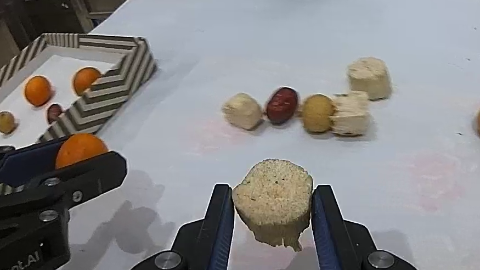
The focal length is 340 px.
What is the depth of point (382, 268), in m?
0.07
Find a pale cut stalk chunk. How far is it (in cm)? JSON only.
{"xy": [274, 207], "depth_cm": 10.8}
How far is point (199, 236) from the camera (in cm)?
9.1
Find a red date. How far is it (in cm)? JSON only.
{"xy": [282, 105], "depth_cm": 23.0}
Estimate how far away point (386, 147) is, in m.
0.20
